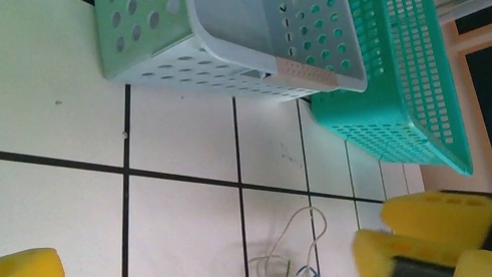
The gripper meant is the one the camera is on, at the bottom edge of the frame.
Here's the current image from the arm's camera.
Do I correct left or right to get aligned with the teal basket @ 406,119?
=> Right
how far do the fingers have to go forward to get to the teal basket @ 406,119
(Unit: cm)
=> Approximately 22.9 cm
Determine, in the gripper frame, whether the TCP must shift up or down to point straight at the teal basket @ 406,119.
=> Down
